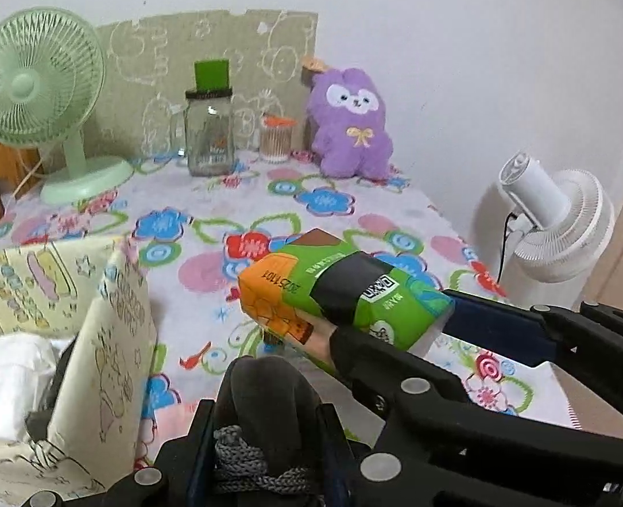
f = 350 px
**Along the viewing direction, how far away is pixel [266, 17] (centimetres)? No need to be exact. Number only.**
53

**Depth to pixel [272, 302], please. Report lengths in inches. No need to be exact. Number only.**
5

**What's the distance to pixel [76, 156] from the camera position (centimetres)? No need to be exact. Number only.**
48

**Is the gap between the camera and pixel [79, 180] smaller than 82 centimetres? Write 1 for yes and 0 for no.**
1

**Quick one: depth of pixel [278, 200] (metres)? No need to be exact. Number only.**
0.48

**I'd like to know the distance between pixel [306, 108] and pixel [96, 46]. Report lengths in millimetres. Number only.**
394

